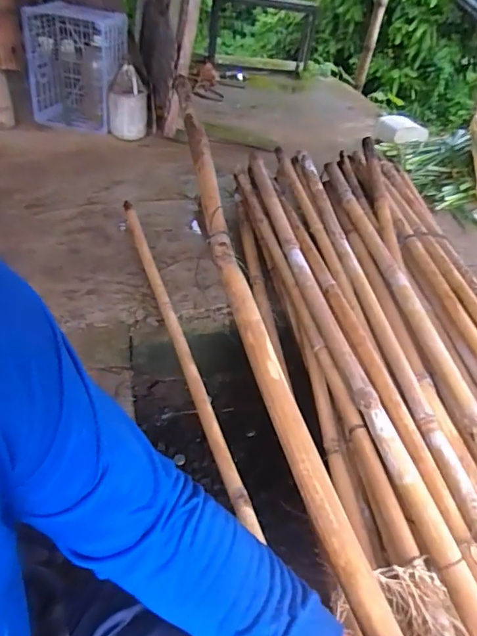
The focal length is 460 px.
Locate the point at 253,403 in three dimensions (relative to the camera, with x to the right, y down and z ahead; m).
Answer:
(0.037, 0.213, 1.140)

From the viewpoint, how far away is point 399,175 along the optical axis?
1.331 metres

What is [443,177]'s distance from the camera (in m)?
1.745

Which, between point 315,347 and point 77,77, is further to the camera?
point 77,77

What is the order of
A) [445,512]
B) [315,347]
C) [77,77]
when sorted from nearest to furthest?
[445,512], [315,347], [77,77]

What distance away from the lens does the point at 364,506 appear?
2.362 ft

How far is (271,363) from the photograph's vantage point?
1.920 feet

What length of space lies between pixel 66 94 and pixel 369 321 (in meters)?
1.683

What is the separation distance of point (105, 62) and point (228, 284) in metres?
1.471

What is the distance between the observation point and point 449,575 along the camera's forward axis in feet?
1.887

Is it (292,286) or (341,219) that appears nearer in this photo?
(292,286)

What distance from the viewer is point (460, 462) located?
70.6 cm

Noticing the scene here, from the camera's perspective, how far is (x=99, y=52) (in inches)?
67.96

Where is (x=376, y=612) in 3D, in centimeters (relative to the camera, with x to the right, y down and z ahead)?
(12.4, 26.4, 40.7)

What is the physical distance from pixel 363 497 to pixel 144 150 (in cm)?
151.3

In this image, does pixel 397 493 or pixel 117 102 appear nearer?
pixel 397 493

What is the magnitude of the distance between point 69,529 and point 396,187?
1.247 metres

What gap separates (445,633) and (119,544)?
430mm

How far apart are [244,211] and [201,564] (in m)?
1.081

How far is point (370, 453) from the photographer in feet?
2.341

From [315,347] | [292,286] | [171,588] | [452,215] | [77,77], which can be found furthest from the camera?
[77,77]

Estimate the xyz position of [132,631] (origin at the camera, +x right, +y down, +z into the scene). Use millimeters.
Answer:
(-100, 295, 429)

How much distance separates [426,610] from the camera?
54.2 cm
